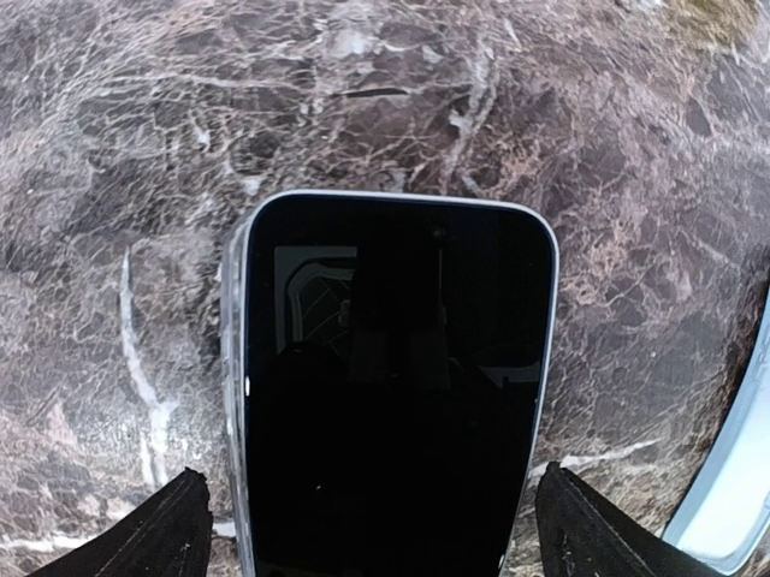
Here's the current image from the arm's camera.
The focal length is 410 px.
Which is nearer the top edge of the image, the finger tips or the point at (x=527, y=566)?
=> the finger tips
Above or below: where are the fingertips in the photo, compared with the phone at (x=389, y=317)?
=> below
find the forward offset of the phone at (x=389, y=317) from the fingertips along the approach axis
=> approximately 2 cm
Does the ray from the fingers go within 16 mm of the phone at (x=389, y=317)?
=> nope
